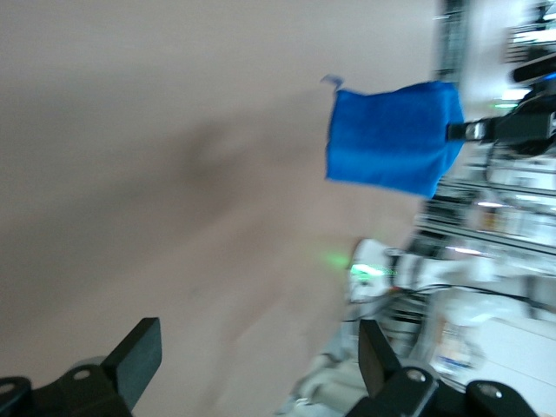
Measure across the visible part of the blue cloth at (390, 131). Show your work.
True size ≈ 16.0 cm
Opposite edges: (331, 120), (461, 144)
Apparent size = sqrt((461 - 331)^2 + (144 - 120)^2) = 132 px
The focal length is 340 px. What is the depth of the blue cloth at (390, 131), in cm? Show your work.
Distance = focal length * true size / apparent size = 340 * 16.0 / 132 = 41.2 cm
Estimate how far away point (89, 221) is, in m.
0.429
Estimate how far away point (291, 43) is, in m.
0.685
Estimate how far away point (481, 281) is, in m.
1.032
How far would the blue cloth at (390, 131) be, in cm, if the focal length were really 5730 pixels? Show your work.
Distance = focal length * true size / apparent size = 5730 * 16.0 / 132 = 694.5 cm
